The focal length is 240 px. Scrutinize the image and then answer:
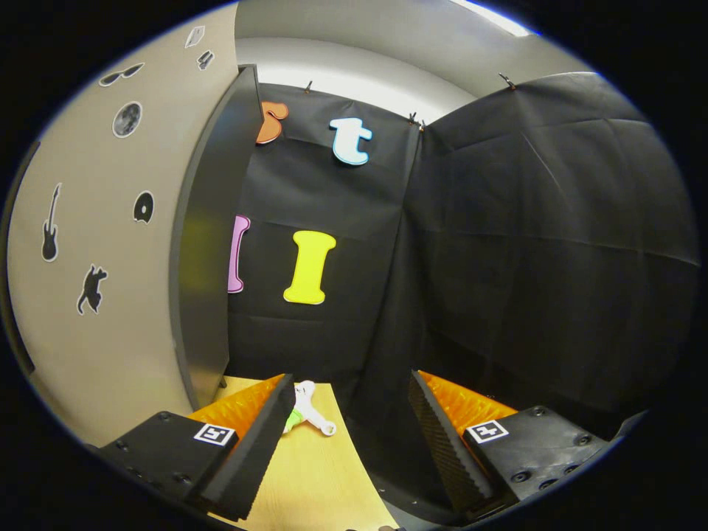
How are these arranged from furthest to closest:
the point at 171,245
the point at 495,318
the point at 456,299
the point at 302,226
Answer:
the point at 302,226 > the point at 456,299 > the point at 495,318 > the point at 171,245

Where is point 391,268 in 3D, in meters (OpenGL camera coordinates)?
(0.168, -0.016, -1.032)

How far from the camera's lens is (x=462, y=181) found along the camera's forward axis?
72.7cm

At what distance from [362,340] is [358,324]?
0.337ft

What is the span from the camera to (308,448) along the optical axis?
1.306ft

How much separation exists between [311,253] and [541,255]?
2.558 feet

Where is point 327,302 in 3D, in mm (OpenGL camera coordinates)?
(-109, -173, -968)

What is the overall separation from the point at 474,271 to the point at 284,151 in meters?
0.834

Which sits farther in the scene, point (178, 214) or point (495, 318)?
point (495, 318)

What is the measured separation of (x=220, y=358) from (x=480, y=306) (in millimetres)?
745

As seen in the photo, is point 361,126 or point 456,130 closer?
point 456,130

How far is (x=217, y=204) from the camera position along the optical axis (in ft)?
1.357

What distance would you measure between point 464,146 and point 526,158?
295mm

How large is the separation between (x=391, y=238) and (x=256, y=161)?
67.8 cm

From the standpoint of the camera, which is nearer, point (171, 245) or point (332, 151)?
point (171, 245)

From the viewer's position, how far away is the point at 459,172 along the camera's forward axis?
0.745 meters

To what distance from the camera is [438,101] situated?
3.542 ft

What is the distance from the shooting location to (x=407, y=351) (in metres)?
0.860

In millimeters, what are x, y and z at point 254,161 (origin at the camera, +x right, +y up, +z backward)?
(-372, 451, -756)

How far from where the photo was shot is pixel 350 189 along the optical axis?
92.4cm

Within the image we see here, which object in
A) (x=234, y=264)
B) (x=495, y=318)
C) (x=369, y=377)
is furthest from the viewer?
(x=369, y=377)

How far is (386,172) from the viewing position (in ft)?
3.188

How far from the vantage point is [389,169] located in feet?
3.199
